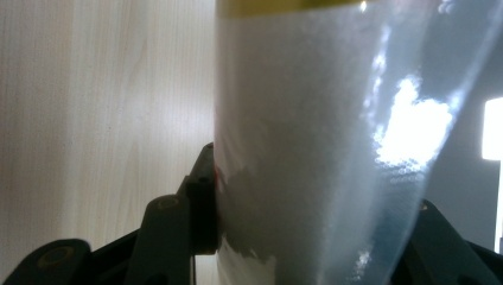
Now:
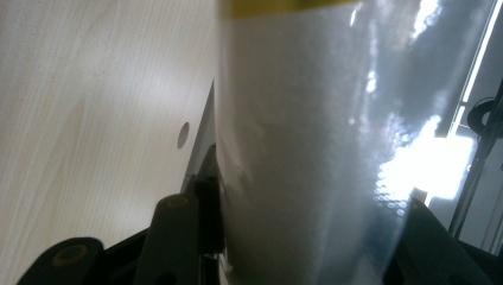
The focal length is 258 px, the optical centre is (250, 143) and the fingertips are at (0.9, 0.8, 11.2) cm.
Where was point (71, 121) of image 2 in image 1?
[131, 163]
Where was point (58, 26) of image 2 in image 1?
[106, 83]
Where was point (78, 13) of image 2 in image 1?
[119, 68]
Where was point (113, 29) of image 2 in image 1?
[148, 74]
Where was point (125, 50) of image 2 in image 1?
[161, 90]
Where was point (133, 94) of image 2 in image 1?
[175, 128]
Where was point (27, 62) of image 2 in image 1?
[90, 119]
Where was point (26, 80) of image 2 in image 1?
[91, 134]
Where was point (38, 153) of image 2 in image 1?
[111, 196]
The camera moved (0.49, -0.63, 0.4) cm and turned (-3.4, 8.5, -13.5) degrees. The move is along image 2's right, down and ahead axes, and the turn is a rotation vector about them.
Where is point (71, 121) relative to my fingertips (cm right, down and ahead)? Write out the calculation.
Match in image 1: (131, 163)
Lens distortion: small
Corrected for the turn = (131, 163) rotated by (3.4, -8.5, 13.5) degrees = (81, 113)
Disparity in x = 81 − 71 = 10 px
Pixels from centre = 81 − 250 = -169 px
Depth = (focal length × move right − pixels from centre × move ahead) / disparity = (258 × 0.49 − (-169) × 0.4) / 10 = (126.42 − (-67.6)) / 10 = 194.02 / 10 = 19.4 cm
Right of the camera = (x − centre x) × depth / focal length = (71 − 250) × 19.4 / 258 = -13.5 cm
Down from the camera = (y − centre y) × depth / focal length = (121 − 143) × 19.4 / 258 = -1.7 cm
Offset = (right, down, depth) − fingertips = (-13.5, -1.7, 19.4) − (0.9, 0.8, 11.2) = (-14.4, -2.5, 8.2) cm
Between the fingers? no
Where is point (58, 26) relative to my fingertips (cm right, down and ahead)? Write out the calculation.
Match in image 1: (106, 83)
Lens distortion: small, but the parallax is too slight for a reliable depth
Estimated depth ≈ 15.2 cm
Right of the camera = (x − centre x) × depth / focal length = (58 − 250) × 15.2 / 258 = -11.3 cm
Down from the camera = (y − centre y) × depth / focal length = (26 − 143) × 15.2 / 258 = -6.9 cm
Offset = (right, down, depth) − fingertips = (-11.3, -6.9, 15.2) − (0.9, 0.8, 11.2) = (-12.2, -7.7, 4.0) cm
Between the fingers? no
